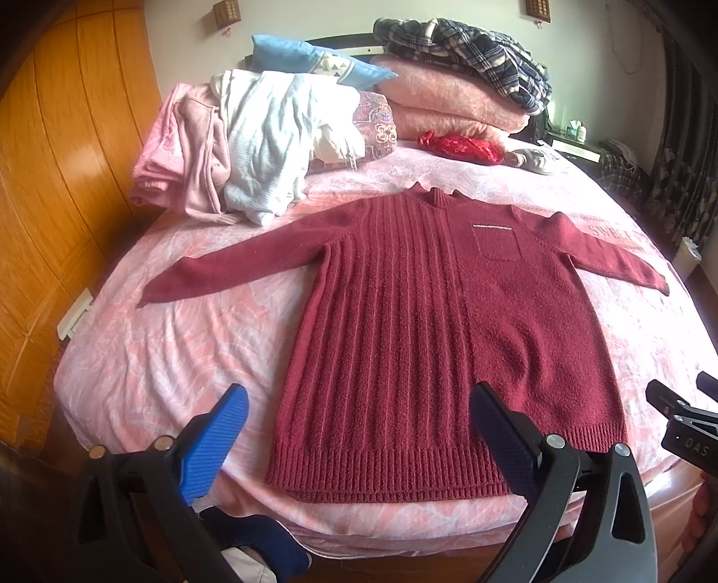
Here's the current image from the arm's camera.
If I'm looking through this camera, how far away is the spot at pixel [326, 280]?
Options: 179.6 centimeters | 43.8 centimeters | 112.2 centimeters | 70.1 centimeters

43.8 centimeters

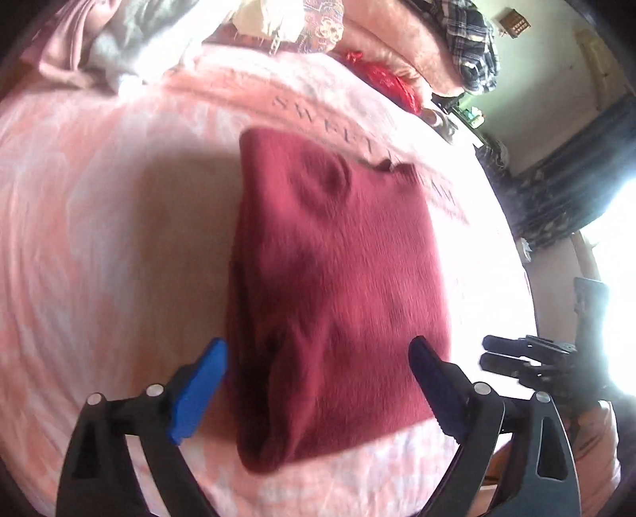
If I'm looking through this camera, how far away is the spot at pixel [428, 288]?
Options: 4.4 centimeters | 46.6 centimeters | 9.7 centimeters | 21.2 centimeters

21.2 centimeters

